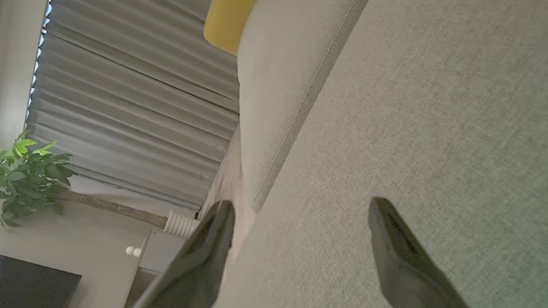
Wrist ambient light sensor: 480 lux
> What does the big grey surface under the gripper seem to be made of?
It seems to be made of woven fabric.
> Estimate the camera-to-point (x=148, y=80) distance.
around 3.72 m
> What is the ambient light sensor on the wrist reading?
The wrist ambient light sensor reads 480 lux.
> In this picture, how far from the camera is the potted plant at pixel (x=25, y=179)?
around 3.04 m
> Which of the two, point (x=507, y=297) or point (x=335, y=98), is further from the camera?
point (x=335, y=98)
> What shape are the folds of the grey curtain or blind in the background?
They are long, straight, parallel folds.
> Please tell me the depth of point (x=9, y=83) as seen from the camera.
around 3.57 m
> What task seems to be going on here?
No clear task is visible; the open gripper is just held over a sofa-like surface with nothing between its fingers.
